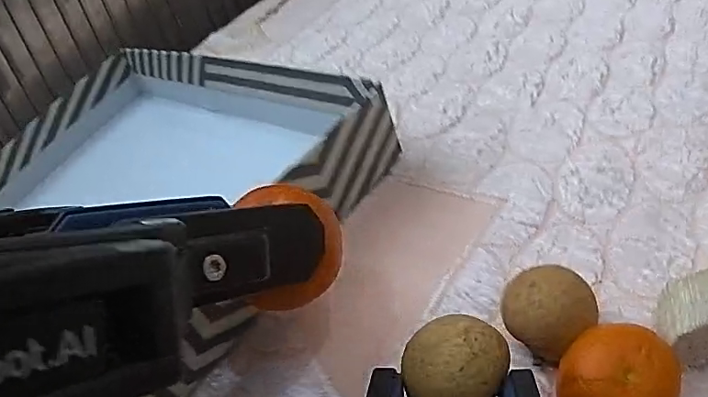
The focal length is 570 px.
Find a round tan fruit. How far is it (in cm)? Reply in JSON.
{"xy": [455, 369], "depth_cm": 11.7}
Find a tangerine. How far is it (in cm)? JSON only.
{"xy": [618, 385], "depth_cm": 12.6}
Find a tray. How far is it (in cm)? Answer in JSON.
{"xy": [253, 81], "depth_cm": 25.8}
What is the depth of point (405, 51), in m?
0.305
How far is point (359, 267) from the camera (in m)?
0.200
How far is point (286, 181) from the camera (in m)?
0.183
